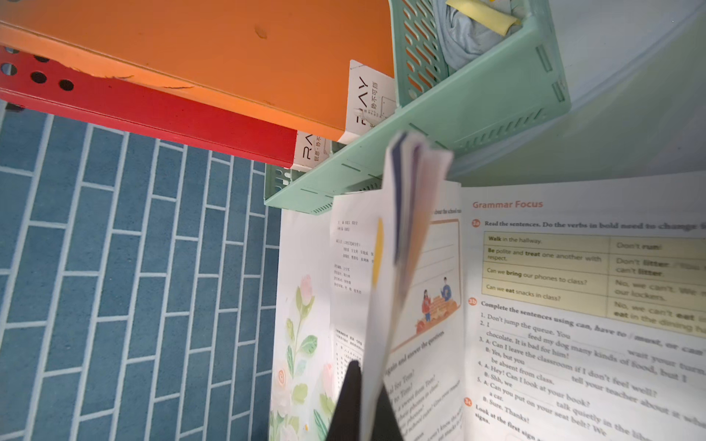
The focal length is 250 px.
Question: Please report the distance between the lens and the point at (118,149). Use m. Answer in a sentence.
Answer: I'd say 0.399 metres.

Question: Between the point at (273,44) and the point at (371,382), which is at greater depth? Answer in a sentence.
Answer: I think the point at (273,44).

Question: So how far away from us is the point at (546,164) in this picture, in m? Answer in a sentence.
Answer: The depth is 0.183 metres.

